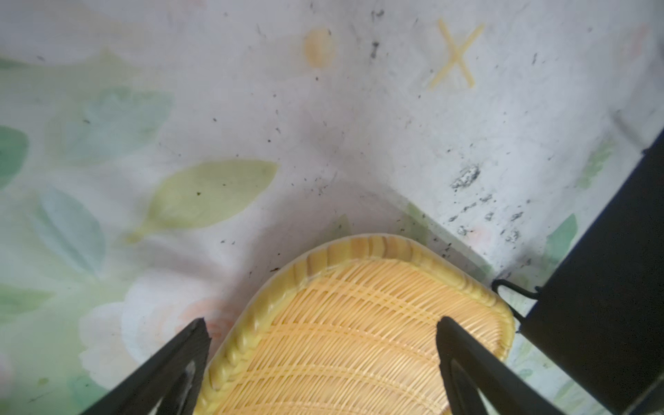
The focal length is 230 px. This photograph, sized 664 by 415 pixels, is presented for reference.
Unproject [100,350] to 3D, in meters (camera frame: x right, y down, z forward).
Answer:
(-0.106, 0.067, 0.111)

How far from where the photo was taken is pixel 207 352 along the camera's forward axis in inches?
3.67

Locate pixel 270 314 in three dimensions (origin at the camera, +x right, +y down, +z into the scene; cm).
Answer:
(-2.3, 4.6, 10.0)

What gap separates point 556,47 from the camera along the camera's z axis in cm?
11.5

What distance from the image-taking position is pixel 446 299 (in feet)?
0.473

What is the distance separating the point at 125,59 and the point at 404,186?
122 millimetres

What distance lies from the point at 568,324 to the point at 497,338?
0.169 feet

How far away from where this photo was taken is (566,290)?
5.19 inches

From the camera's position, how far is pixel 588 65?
0.125 metres

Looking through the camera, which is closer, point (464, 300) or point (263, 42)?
point (263, 42)

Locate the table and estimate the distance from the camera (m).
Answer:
(323,137), 0.101 m

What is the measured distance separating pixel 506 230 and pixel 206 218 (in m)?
0.184

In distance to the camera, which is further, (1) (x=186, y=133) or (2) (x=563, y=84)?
(2) (x=563, y=84)

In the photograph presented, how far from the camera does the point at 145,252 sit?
0.326ft

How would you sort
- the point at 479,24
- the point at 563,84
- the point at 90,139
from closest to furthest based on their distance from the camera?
the point at 90,139, the point at 479,24, the point at 563,84

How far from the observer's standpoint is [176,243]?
4.00 inches

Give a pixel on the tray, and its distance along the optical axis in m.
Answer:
(359, 294), 0.127 m

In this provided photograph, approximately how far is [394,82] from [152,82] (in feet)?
0.301

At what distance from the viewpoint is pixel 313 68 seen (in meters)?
0.090
